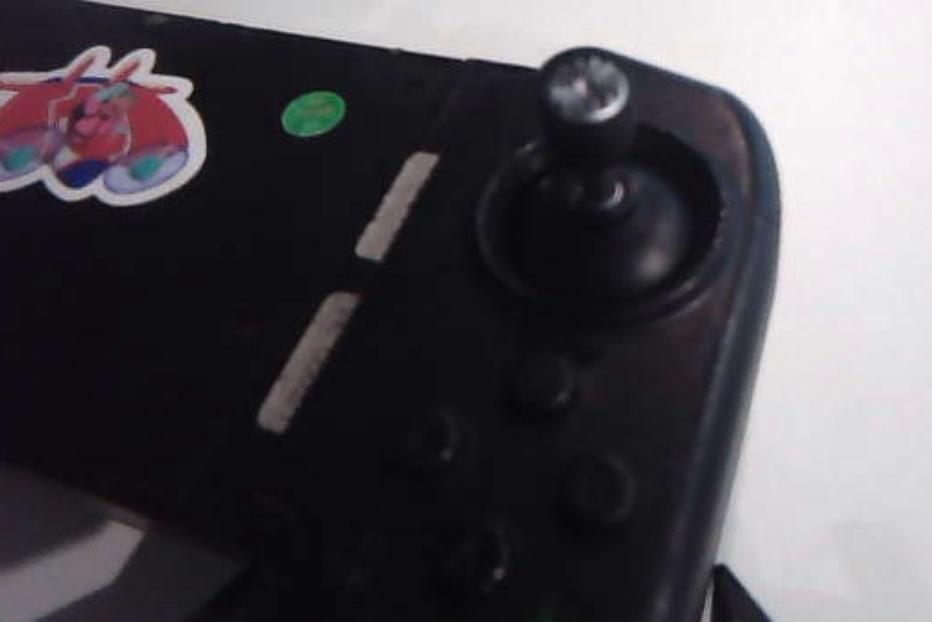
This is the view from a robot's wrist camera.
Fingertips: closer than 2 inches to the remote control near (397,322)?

Yes

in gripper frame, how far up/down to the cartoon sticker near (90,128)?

3.3 centimeters up

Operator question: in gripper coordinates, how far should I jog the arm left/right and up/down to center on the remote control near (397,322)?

1.1 centimeters left, then 2.4 centimeters up

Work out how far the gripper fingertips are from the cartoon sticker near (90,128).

Approx. 9.0 centimeters

